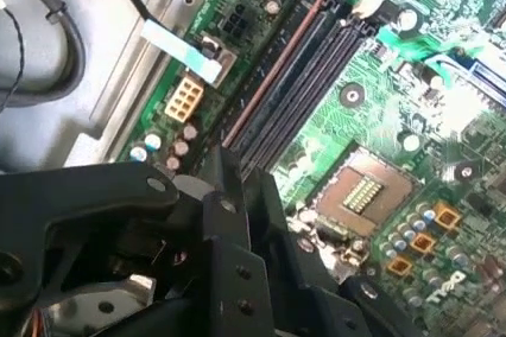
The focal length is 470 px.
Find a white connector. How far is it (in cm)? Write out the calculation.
Position in the image: (183, 96)
Edge pixels: (172, 119), (196, 82)
Size in pixels = √((196 - 172)² + (119 - 82)²) = 44 px
True size ≈ 2.0 cm
Distance = focal length × true size / size in pixels = 470 × 2.0 / 44 = 21.4 cm
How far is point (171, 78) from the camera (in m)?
0.213
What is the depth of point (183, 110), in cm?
20.9
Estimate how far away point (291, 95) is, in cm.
21.2
